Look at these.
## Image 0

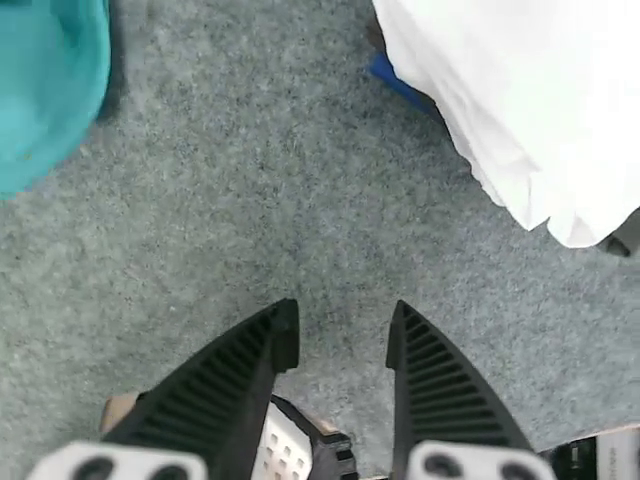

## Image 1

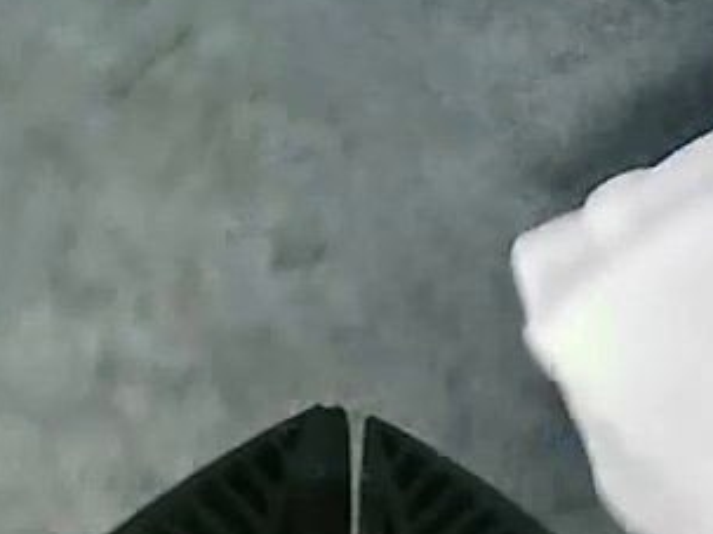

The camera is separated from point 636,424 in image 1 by 182 mm.
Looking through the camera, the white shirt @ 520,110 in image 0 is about 163 mm away.
